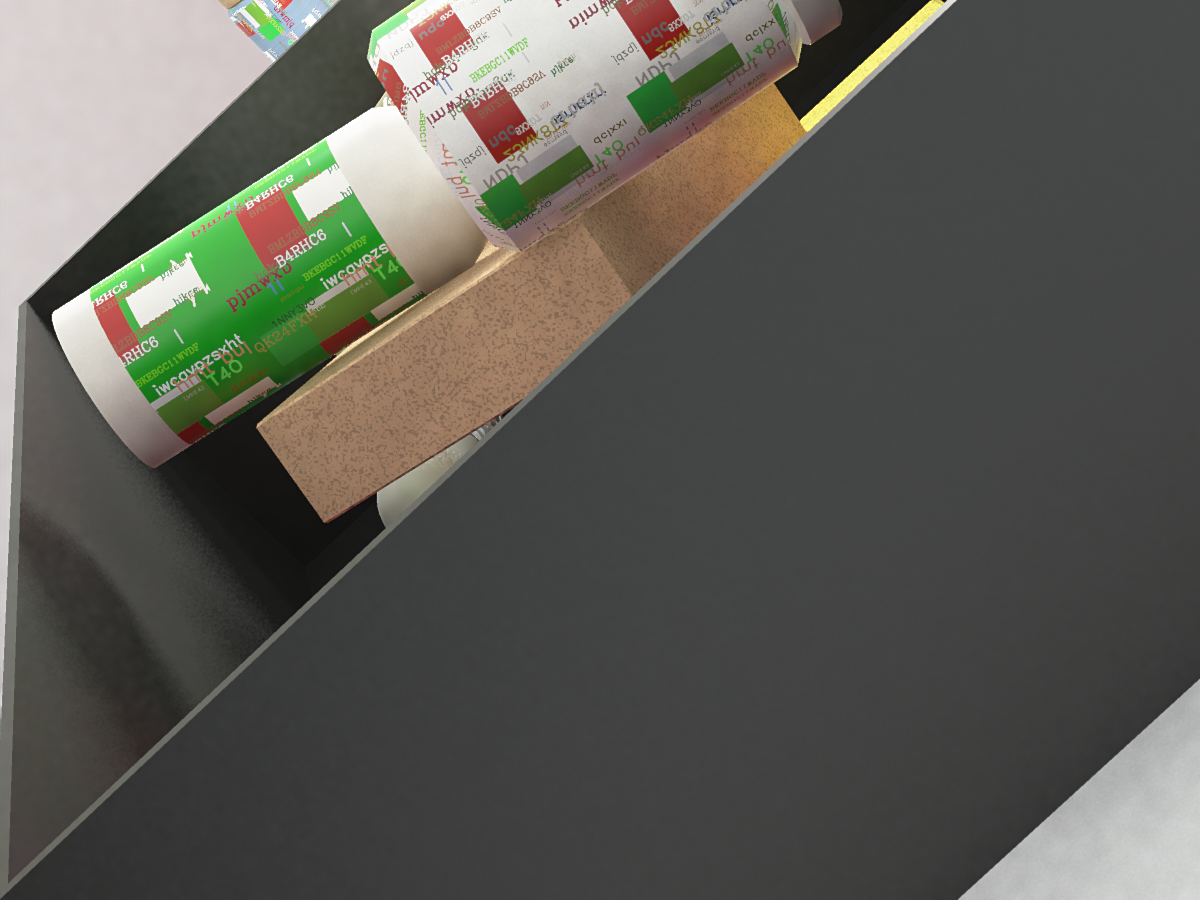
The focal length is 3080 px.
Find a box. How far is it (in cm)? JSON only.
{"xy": [510, 318], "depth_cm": 96.2}
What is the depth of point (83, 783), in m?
0.833
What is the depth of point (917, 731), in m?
0.748
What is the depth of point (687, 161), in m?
1.027
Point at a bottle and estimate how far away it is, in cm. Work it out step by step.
Location: (267, 286)
Opposite edges: (218, 207), (318, 364)
Apparent size = √((318 - 218)² + (364 - 207)²) = 186 px
Real size ≈ 6.2 cm
Distance = focal length × real size / apparent size = 3080 × 6.2 / 186 = 102.7 cm
